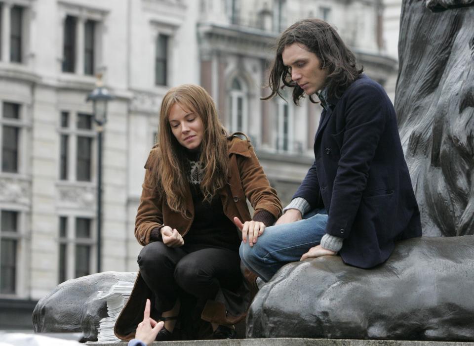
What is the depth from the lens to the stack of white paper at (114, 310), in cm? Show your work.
Edges: (118, 281), (104, 342)
Physical size across the view ≈ 33.0 cm
Size in pixels = √((118 − 104)² + (342 − 281)²) = 63 px
Focal length ≈ 2300 px
Depth = focal length × physical size ÷ size in pixels = 2300 × 33.0 ÷ 63 = 1204.8 cm
